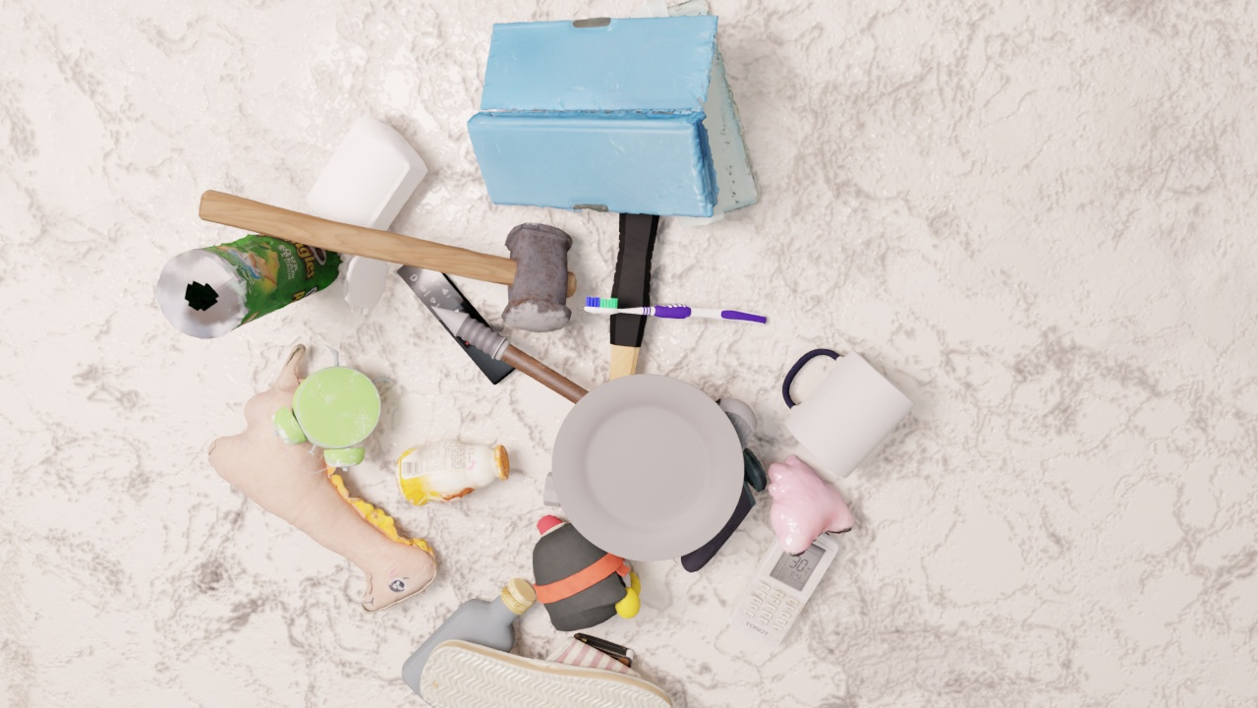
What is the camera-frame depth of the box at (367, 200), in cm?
84.8
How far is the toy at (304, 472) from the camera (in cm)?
92.2
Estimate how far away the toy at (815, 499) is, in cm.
88.9
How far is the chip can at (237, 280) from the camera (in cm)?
79.5
